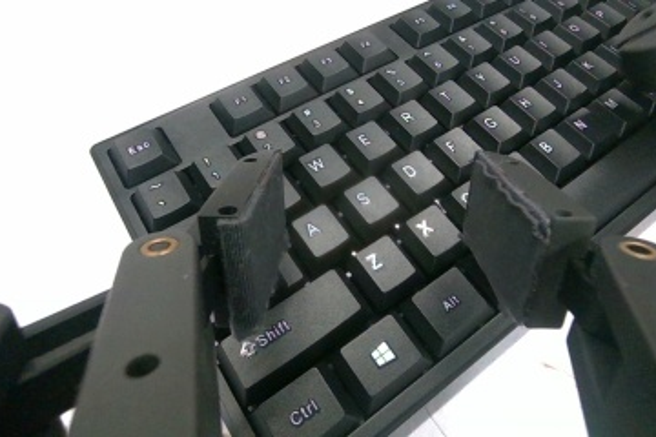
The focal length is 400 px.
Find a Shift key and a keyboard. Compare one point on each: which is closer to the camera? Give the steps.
Shift key: pixel (316, 319), depth ≈ 10.5 cm
Keyboard: pixel (487, 75), depth ≈ 15.3 cm
Depths: 10.5 < 15.3
Answer: Shift key
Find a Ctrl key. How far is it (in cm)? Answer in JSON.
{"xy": [310, 410], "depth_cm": 9.5}
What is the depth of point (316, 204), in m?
0.127
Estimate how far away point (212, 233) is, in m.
0.072
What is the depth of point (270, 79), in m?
0.148
